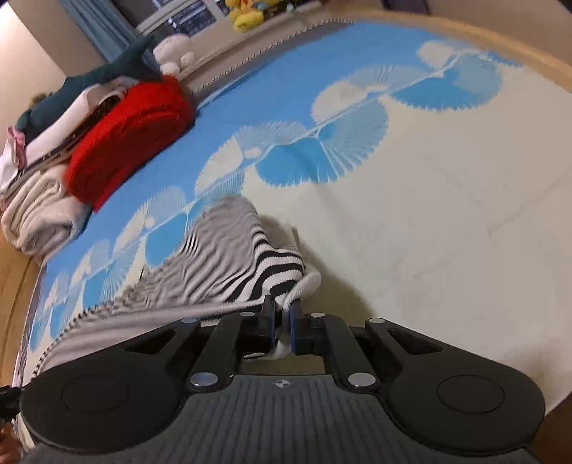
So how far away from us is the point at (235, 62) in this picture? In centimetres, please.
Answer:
About 110 centimetres.
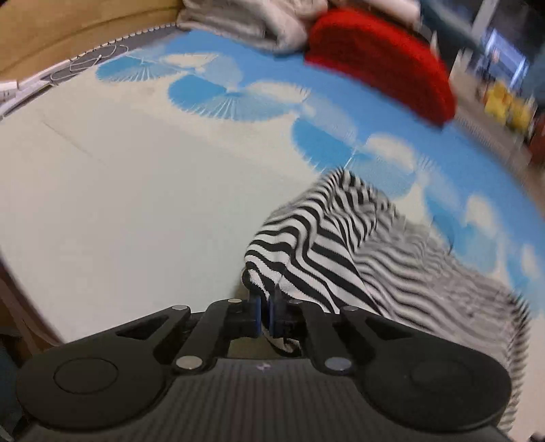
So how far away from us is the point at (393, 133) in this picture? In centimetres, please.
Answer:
About 56 centimetres.
